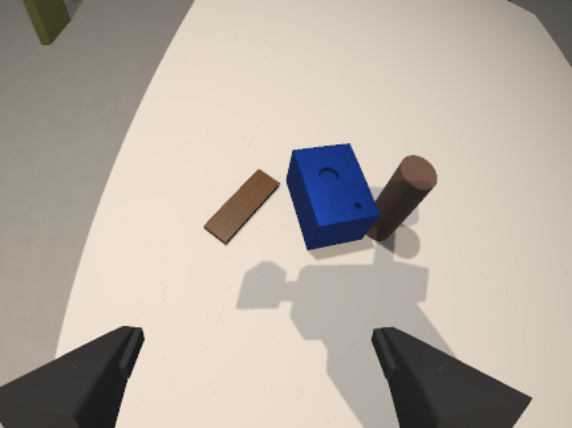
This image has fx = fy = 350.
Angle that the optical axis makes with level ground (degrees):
62°
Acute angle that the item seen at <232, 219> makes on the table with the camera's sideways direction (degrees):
54°
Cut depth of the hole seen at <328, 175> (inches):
0.2 in
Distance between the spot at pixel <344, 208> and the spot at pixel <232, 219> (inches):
3.4 in
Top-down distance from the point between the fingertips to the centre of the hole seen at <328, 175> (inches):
5.4 in
